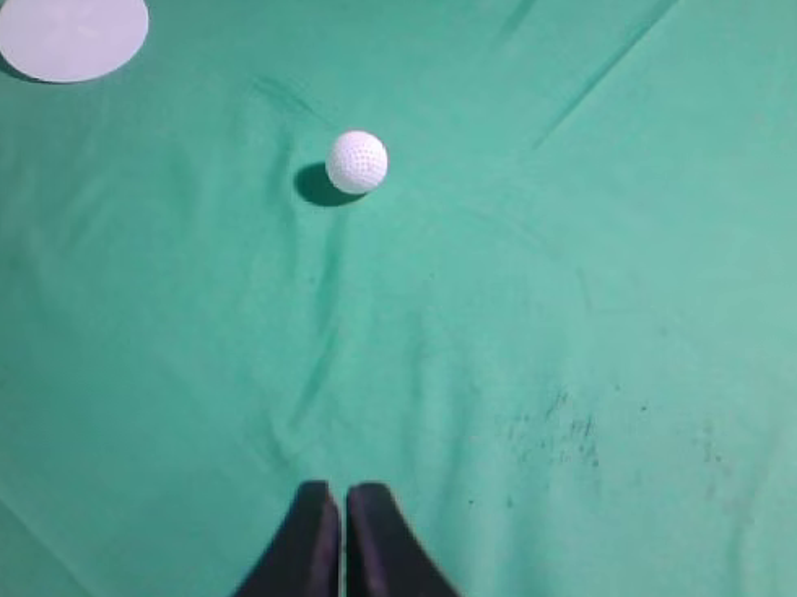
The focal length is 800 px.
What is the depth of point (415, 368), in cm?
45.4
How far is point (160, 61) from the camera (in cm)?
62.2
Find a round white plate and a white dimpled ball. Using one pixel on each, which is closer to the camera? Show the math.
Round white plate: at (75, 23), depth ≈ 64.0 cm
White dimpled ball: at (358, 160), depth ≈ 50.0 cm
Comparison: 50.0 < 64.0
Closer to the camera: white dimpled ball
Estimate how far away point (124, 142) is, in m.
0.574
